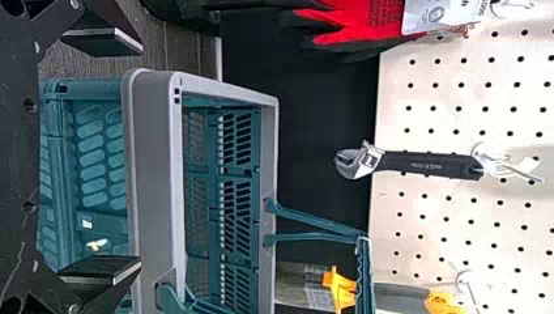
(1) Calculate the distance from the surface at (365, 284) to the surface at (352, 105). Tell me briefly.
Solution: About 27.5 cm.
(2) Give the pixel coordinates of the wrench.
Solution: (392, 161)
